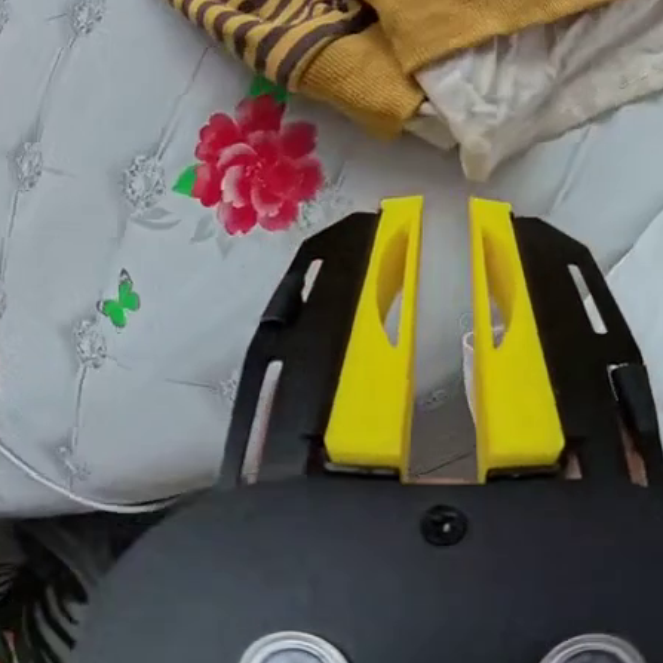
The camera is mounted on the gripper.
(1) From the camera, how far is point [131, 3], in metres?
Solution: 0.192 metres.
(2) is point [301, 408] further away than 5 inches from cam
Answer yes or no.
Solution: No.
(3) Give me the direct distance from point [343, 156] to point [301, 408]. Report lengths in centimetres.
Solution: 15.2 centimetres.
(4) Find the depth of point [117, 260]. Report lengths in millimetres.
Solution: 236 millimetres.
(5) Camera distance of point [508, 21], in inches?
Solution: 5.2 inches.
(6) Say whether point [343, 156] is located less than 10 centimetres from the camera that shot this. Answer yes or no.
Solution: No.
